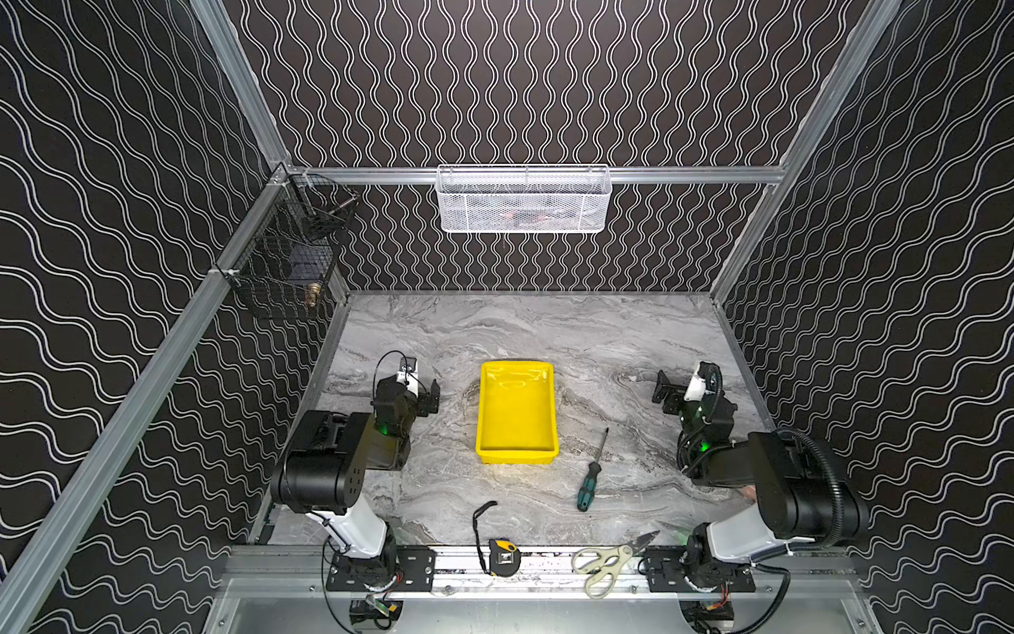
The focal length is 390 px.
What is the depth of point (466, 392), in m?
1.010
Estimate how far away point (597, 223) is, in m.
0.928
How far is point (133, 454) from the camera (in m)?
0.530
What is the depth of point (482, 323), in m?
1.157
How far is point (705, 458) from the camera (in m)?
0.693
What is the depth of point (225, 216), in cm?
76.2
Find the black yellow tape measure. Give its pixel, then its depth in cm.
(505, 556), 74.7 cm
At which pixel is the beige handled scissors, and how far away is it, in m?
(601, 566), 0.760 m
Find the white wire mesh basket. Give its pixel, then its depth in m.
(519, 190), 0.606 m
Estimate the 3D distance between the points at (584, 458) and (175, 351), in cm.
79.1
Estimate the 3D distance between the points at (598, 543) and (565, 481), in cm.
13.6
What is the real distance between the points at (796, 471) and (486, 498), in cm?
57.4
